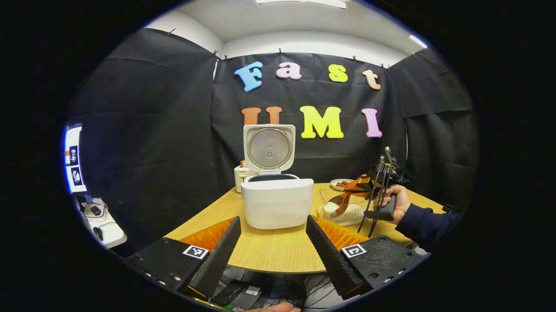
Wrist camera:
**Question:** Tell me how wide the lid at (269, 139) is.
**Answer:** 8.6 inches

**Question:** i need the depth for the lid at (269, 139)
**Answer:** 22.8 inches

